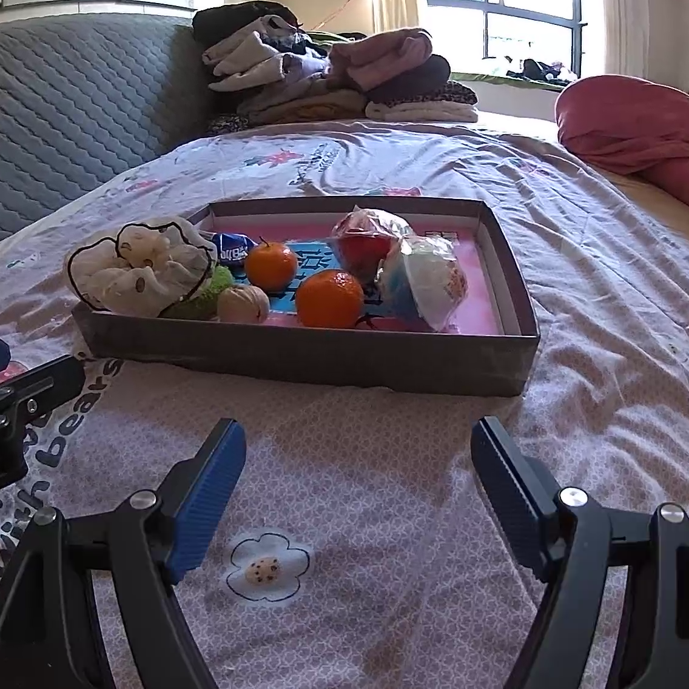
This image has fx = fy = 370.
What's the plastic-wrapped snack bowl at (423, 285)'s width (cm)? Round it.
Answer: 5
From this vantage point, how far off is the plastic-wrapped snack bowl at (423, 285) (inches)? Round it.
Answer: 7
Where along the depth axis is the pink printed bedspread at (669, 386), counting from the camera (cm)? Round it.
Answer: 16
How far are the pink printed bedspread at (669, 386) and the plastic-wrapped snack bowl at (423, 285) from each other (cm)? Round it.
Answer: 16
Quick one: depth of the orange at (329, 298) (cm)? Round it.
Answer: 21
